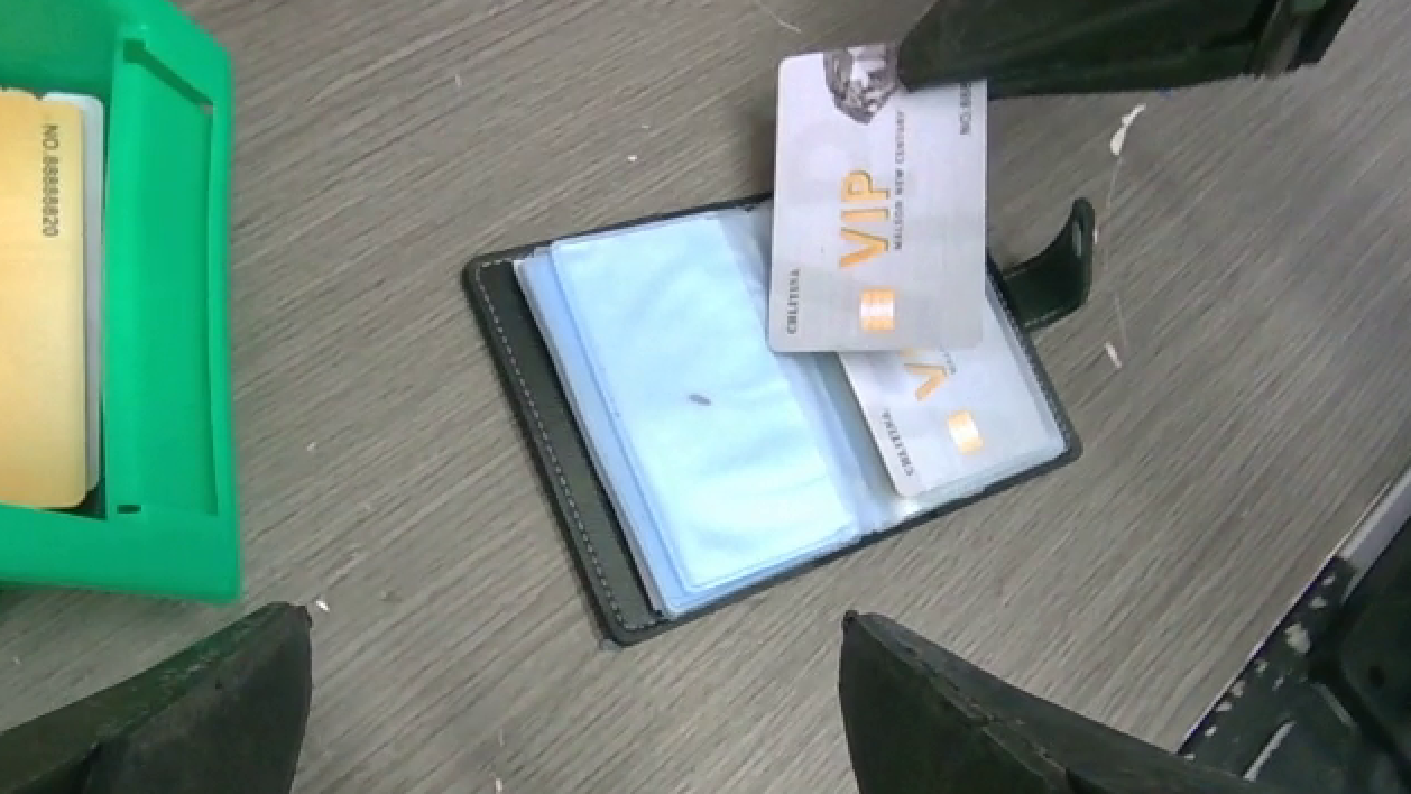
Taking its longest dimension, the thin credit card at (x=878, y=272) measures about 3 inches.
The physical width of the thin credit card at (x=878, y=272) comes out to 2 inches.
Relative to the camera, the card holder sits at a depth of 9 inches.
